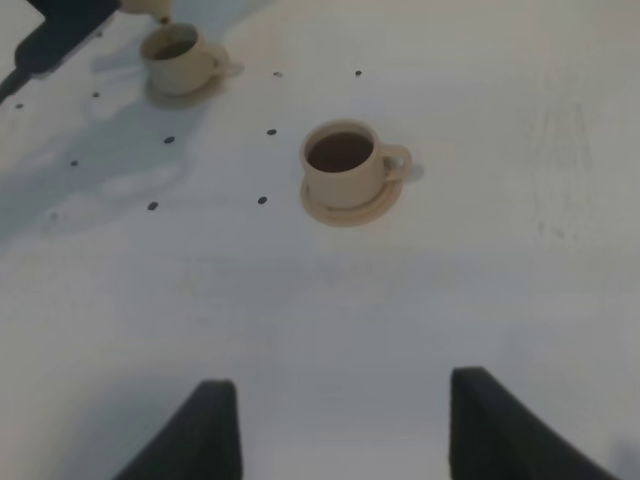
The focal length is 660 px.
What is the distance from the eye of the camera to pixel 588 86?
19.94 inches

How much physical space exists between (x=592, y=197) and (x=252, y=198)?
0.796ft

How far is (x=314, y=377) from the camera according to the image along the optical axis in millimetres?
398

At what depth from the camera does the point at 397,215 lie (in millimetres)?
467

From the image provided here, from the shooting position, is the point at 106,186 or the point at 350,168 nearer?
the point at 350,168

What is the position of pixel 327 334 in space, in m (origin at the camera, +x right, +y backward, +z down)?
(0.005, -0.417, 0.060)

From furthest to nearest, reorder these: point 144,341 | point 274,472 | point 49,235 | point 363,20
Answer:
point 363,20 > point 49,235 > point 144,341 > point 274,472

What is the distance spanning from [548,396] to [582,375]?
22 millimetres

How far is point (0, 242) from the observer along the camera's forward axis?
543mm

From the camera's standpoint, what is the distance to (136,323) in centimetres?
45.7

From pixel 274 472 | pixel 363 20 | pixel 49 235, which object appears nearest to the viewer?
pixel 274 472

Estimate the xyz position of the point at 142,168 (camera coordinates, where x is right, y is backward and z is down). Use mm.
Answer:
(-152, -563, -61)

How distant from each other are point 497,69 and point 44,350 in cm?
40.8

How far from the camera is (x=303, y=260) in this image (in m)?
0.46

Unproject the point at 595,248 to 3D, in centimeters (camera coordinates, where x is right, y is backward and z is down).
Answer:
(17.1, -41.3, 0.5)

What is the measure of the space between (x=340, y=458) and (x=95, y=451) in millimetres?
267

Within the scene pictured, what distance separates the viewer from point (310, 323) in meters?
0.42

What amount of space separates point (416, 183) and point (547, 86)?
5.31 inches

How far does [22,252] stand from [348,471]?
0.33 m

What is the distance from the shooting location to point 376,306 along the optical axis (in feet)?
1.38

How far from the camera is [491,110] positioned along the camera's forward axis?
513mm

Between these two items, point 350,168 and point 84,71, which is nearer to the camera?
point 350,168

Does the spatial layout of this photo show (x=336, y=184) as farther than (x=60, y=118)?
No
